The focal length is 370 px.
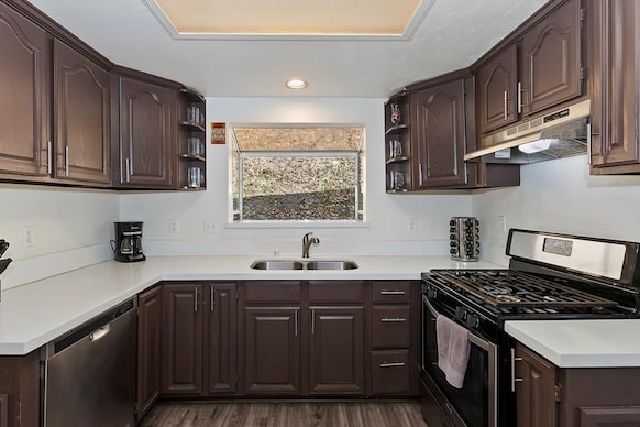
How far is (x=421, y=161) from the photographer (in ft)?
8.50

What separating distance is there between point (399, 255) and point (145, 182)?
1989 mm

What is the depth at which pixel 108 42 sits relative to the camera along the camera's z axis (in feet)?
6.44

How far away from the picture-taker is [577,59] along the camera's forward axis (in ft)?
4.83

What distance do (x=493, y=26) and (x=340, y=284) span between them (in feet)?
5.34

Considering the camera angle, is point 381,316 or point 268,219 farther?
point 268,219

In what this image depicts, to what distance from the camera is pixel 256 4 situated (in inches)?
70.3

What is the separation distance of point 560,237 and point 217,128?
8.17ft

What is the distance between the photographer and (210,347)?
2.34 metres

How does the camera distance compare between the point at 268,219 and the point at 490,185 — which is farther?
the point at 268,219

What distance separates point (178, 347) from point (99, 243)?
3.35 feet

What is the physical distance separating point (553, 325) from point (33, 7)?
2.45m

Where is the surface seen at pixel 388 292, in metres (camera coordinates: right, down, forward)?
(0.44, 0.50, 2.36)

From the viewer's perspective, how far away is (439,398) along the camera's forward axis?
1.96 meters

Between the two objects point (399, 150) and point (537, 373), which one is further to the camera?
point (399, 150)

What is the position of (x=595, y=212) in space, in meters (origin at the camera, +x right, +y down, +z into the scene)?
(1.30, 0.00, 1.77)

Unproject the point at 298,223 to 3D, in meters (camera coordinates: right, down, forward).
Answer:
(-0.18, 0.09, 3.06)

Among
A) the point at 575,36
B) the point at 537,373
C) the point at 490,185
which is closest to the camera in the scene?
the point at 537,373

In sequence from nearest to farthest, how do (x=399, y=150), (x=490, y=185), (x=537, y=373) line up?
(x=537, y=373) → (x=490, y=185) → (x=399, y=150)

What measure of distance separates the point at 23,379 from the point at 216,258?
1.74m

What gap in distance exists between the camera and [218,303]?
233cm

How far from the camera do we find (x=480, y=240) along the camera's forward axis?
2.92 meters

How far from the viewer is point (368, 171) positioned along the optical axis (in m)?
3.06
